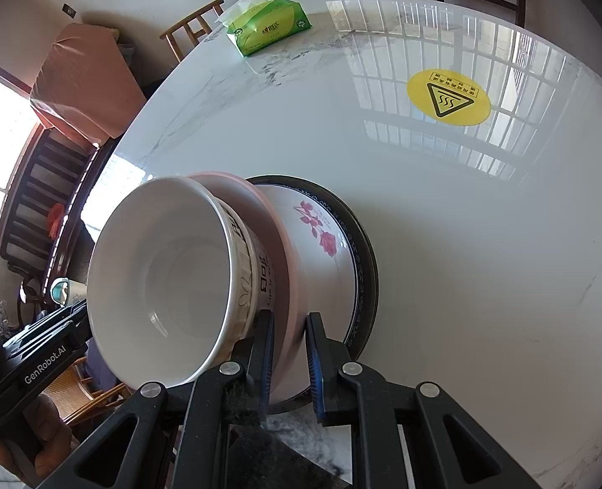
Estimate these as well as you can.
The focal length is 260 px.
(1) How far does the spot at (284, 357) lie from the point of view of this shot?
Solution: 105 mm
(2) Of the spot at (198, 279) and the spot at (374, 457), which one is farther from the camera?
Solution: The spot at (198, 279)
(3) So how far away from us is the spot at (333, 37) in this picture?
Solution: 302 mm
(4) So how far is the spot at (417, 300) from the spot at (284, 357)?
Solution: 119 mm
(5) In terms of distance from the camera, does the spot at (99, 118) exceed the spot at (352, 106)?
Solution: Yep
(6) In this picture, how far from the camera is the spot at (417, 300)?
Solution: 176 mm
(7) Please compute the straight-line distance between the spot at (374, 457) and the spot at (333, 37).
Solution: 453 mm
